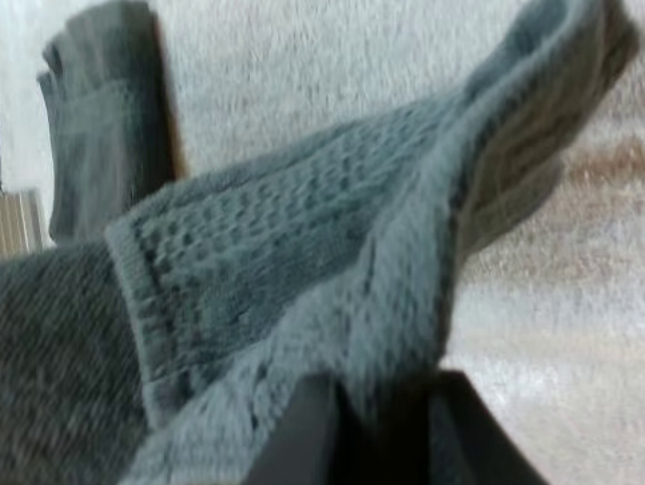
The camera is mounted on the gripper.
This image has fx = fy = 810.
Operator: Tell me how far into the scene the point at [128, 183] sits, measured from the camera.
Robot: 19.5in
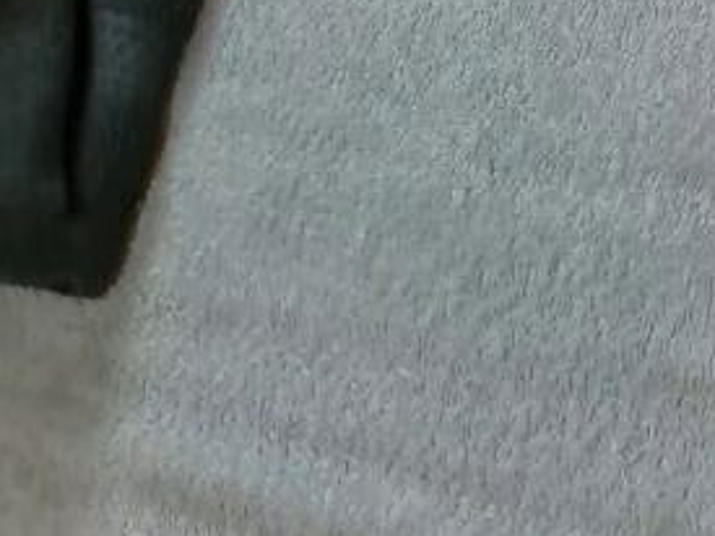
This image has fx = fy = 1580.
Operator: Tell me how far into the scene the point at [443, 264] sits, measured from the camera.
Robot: 17.8in
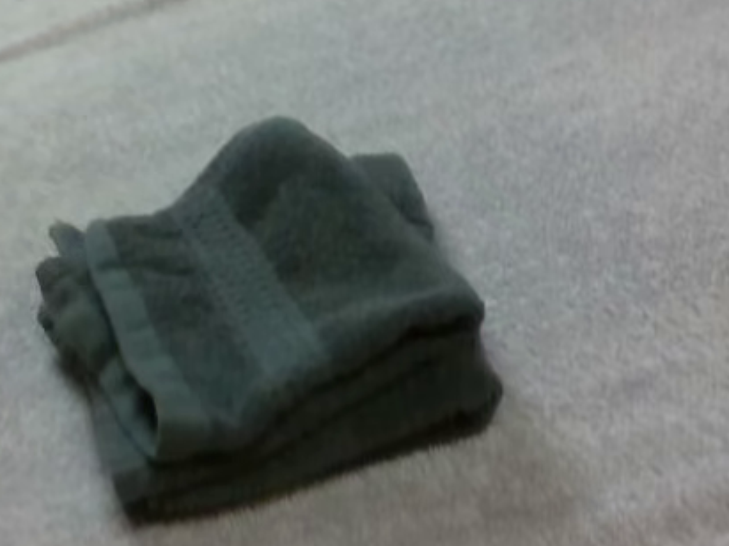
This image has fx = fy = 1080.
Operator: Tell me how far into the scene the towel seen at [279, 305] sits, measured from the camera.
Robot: 15.4in
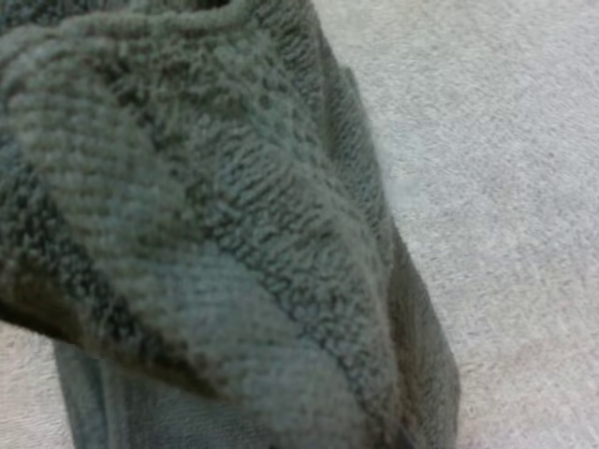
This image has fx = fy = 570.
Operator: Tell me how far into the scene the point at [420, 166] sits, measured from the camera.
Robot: 9.2in
